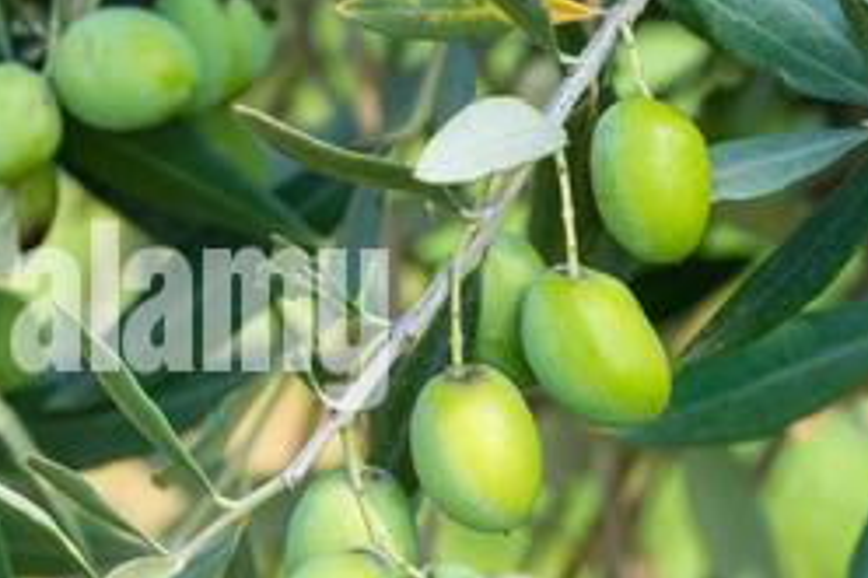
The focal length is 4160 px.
Prompt: From this vantage point, how far off is the green olive at x=477, y=450 in millimeters? A rough figure will do.
Response: The depth is 547 mm.

Prompt: Estimate how far from the lens the cluster of green olive at x=484, y=450 is. Measure in millimeters. A rough figure will do.
Response: It's roughly 548 mm from the lens.

Prompt: How far does the unripe olive at x=652, y=180 lie from the point of view of this shot in millimeters? A rough figure will do.
Response: I'd estimate 552 mm.

Prompt: Which of the surface at x=57, y=425 or the surface at x=530, y=313 is the shorter distance from the camera?
Response: It looks like the surface at x=530, y=313 is nearer.

Prompt: If you stretched a string from the cluster of green olive at x=484, y=450 straight to the green olive at x=477, y=450, how long would it be in millimeters? A rough figure will do.
Response: My estimate is 1 mm.

Prompt: I'd like the distance from the camera to the olive stem at x=568, y=215. Measure in millimeters. A rough figure will do.
Response: Roughly 548 mm from the viewpoint.

Prompt: What's the distance from my viewpoint to the surface at x=817, y=71 in millimeters? A rough figure will do.
Response: I'd say 590 mm.

